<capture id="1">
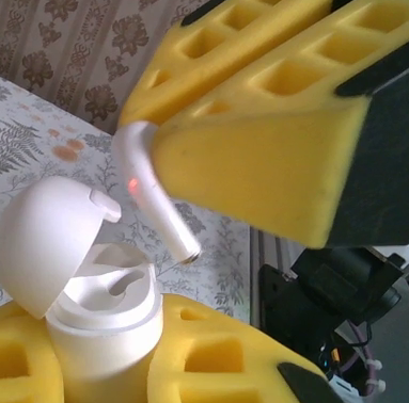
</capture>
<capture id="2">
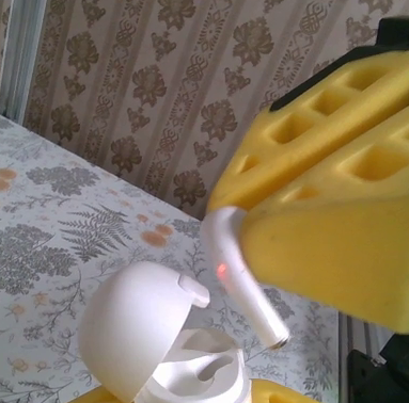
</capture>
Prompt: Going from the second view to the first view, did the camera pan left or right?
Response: right

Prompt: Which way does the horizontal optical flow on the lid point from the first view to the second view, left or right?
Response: right

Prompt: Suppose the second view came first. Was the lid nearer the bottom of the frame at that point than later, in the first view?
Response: yes

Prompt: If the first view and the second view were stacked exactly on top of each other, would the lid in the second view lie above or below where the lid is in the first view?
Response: below

